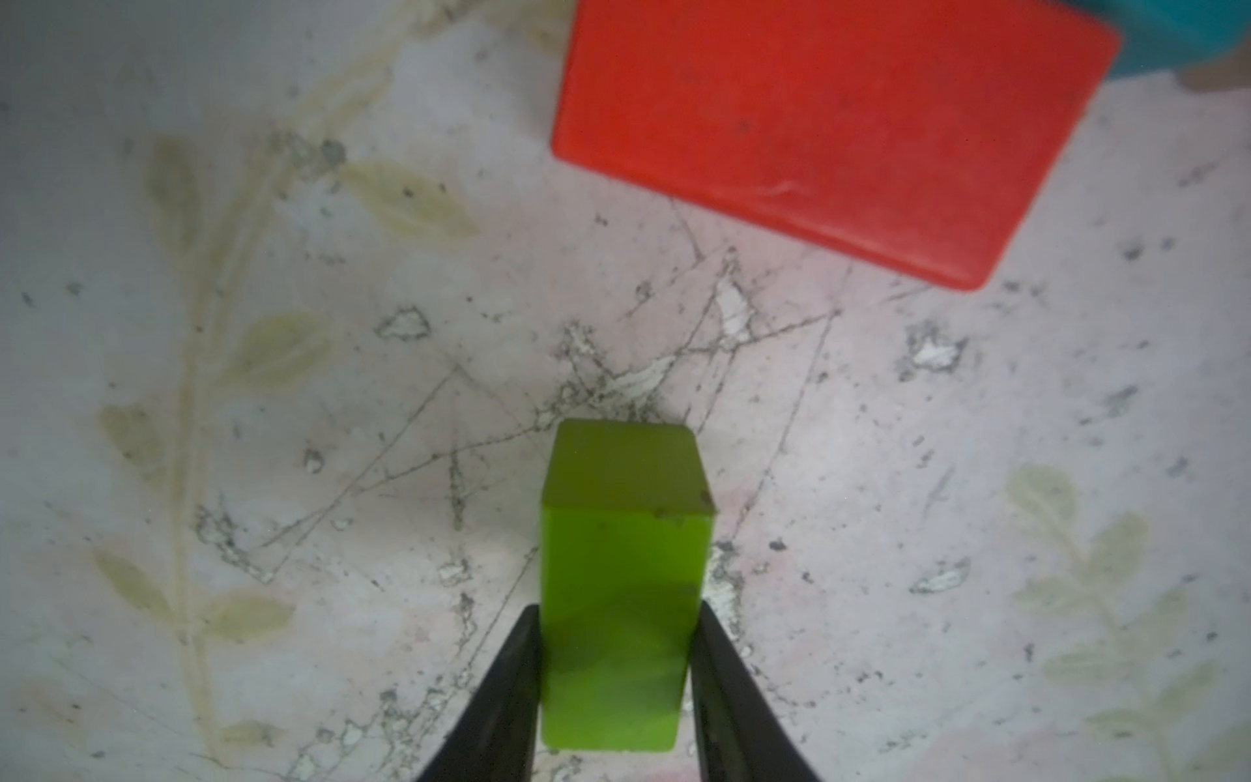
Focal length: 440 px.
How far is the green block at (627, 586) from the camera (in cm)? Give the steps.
Actual size ≈ 2.9 cm
Opposite edges: (540, 582), (701, 590)
Size in the image = sqrt((701 - 540)^2 + (590 - 582)^2) = 161 px
Depth = focal length * actual size / size in the image = 440 * 2.9 / 161 = 7.9 cm
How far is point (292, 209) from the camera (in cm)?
8.2
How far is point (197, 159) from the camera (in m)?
0.079
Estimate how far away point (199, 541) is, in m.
0.111
